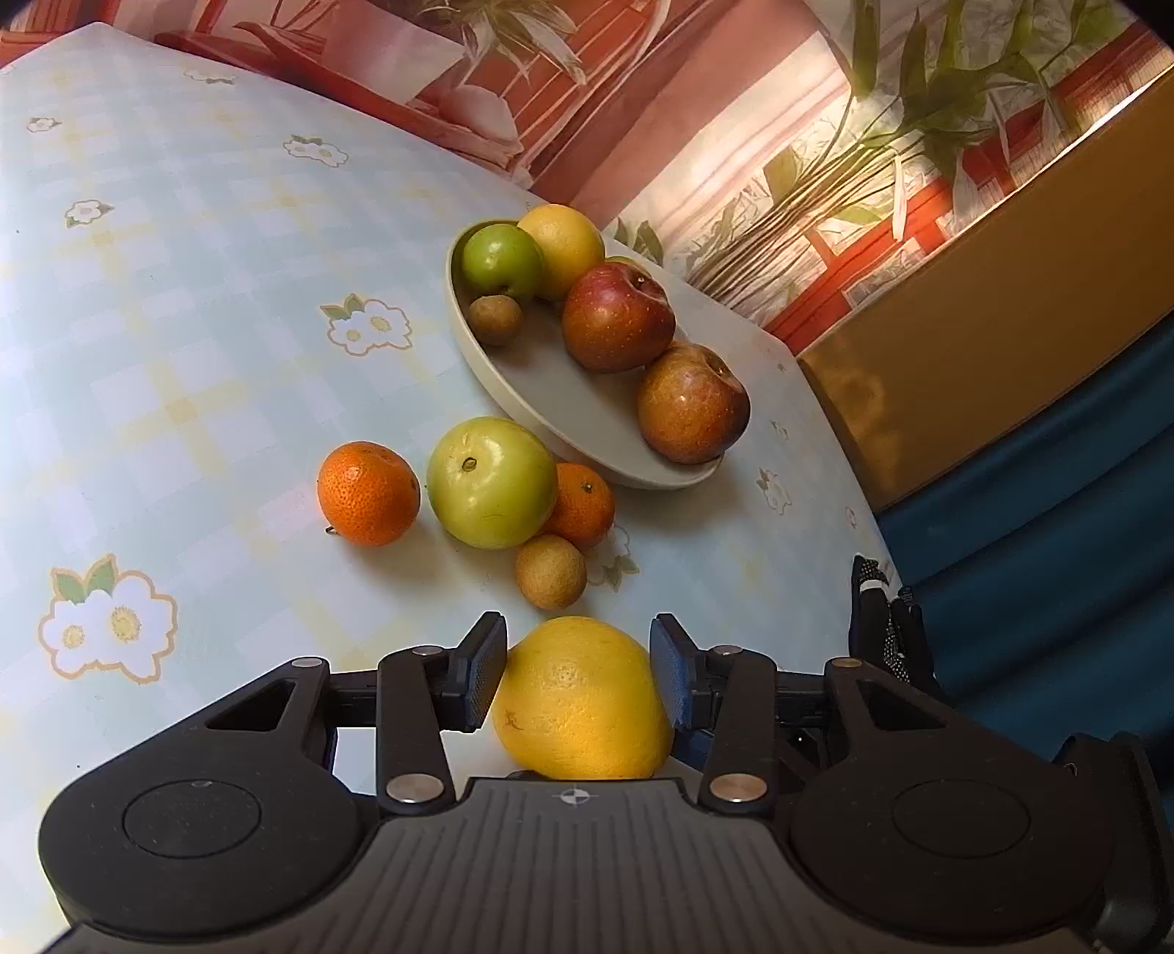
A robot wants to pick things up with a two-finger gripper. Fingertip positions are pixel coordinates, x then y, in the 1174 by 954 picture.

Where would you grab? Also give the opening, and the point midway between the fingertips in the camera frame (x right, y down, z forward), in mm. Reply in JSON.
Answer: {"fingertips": [[307, 430], [426, 588]], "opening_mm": 70, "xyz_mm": [-72, 4, 178]}

